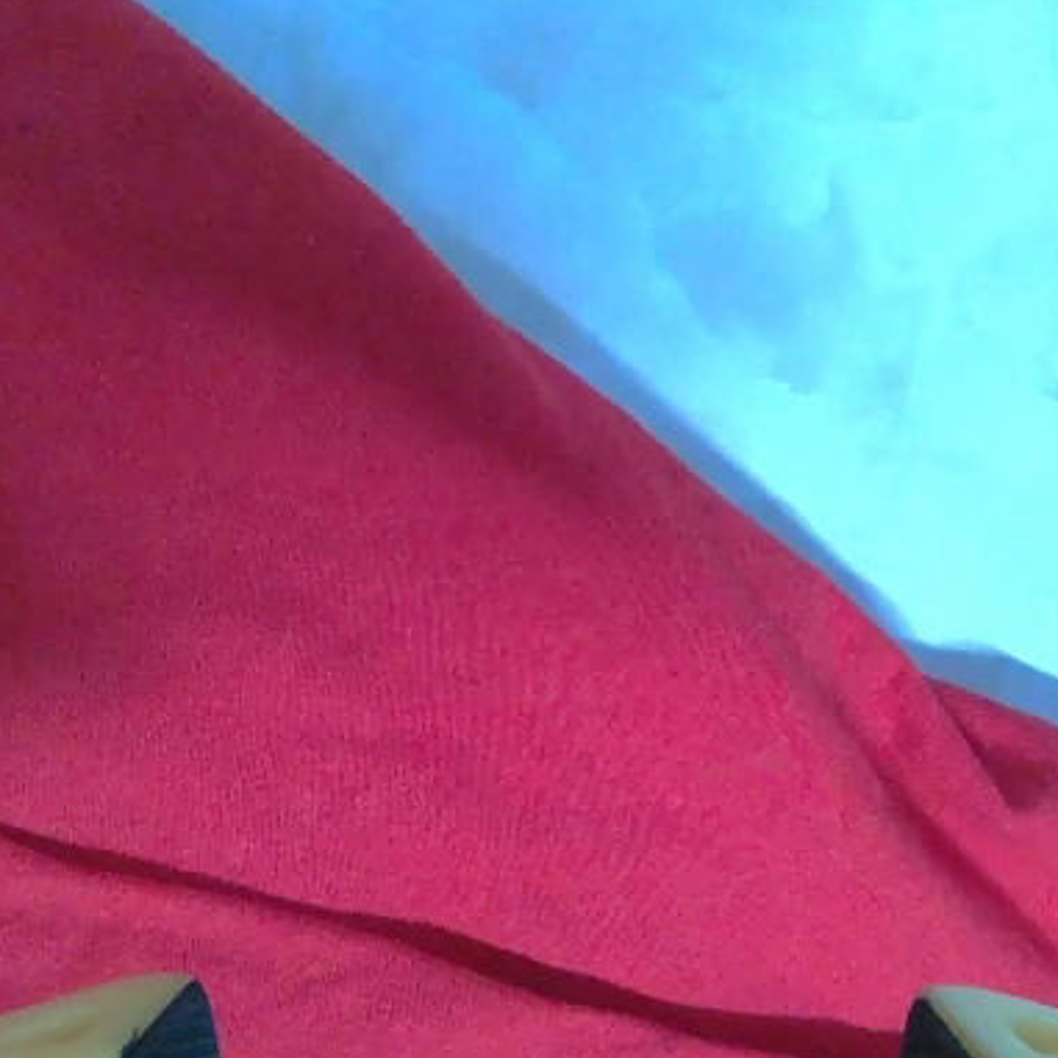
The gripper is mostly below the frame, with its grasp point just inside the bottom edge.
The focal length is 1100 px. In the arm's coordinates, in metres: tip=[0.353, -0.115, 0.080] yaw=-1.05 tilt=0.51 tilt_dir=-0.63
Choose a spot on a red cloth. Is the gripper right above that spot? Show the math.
Red cloth: pixel (173, 598)
Spot straight below the gripper: (356, 797)
Offset right in the image: about -0.021 m
Offset up in the image: about 0.028 m
Image right, in the arm's axes = (cos(yaw), sin(yaw)) = (cos(-1.05), sin(-1.05)) = (0.498, -0.867)
Image up, in the arm's axes = (-sin(yaw), cos(yaw)) = (0.867, 0.498)
Move = offset right * image right + offset up * image up = -0.021 * (0.498, -0.867) + 0.028 * (0.867, 0.498) = (0.014, 0.032) m
Goal = tip + move = (0.353, -0.115) + (0.014, 0.032) = (0.367, -0.083) m
Length of the move = sqrt(0.014^2 + 0.032^2) = 0.035 m
Lined up (within 0.02 m)? 0.035 >= 0.02, so no
